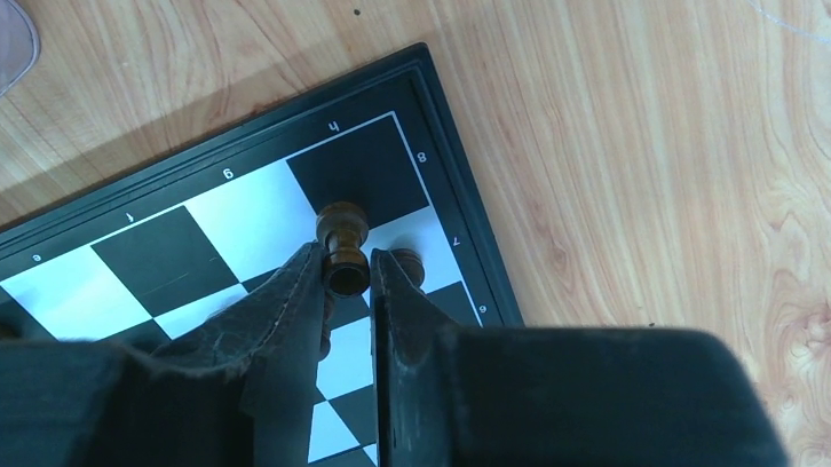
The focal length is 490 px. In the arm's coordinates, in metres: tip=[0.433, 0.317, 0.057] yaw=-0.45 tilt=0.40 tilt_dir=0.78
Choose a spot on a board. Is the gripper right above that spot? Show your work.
Board: at (132, 262)
Spot straight below the gripper: (345, 255)
Gap right in the picture ~ -0.070 m
Gap up in the picture ~ -0.009 m
Picture right, in the arm's axes = (cos(yaw), sin(yaw)) = (cos(-0.45), sin(-0.45)) = (0.900, -0.435)
Picture up, in the arm's axes = (-sin(yaw), cos(yaw)) = (0.435, 0.900)
Move = gap right * picture right + gap up * picture up = -0.070 * (0.900, -0.435) + (-0.009) * (0.435, 0.900) = (-0.067, 0.022) m
Target = tip + move = (0.433, 0.317) + (-0.067, 0.022) = (0.366, 0.339) m
Distance to move = sqrt((-0.067)**2 + 0.022**2) = 0.071 m
Lined up (within 0.02 m)? 0.071 >= 0.02, so no
